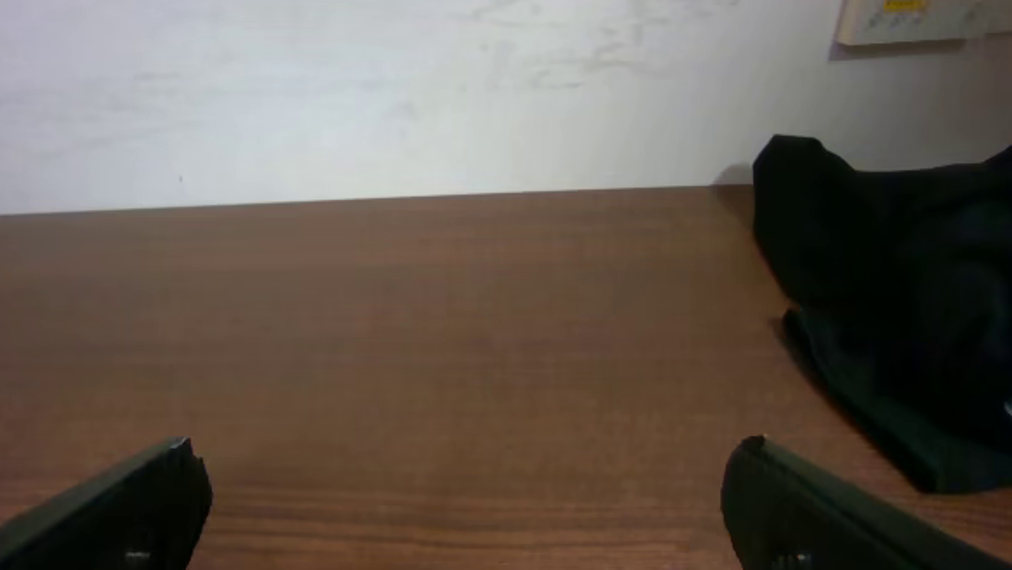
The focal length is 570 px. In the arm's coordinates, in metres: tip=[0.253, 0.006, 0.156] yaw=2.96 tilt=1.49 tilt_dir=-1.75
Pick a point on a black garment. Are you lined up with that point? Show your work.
Black garment: at (893, 245)
Spot straight below the gripper: below the image
Gap right in the image ~ 0.277 m
Gap up in the image ~ 0.260 m
Image right, in the arm's axes = (cos(yaw), sin(yaw)) = (cos(2.96), sin(2.96)) = (-0.984, 0.181)
Image up, in the arm's axes = (-sin(yaw), cos(yaw)) = (-0.181, -0.984)
Move = gap right * image right + gap up * image up = 0.277 * (-0.984, 0.181) + 0.260 * (-0.181, -0.984) = (-0.320, -0.206) m
Target = tip + move = (0.253, 0.006) + (-0.320, -0.206) = (-0.067, -0.200) m
Length of the move = sqrt((-0.320)**2 + (-0.206)**2) = 0.381 m
Lined up (within 0.02 m)? 0.381 >= 0.02, so no
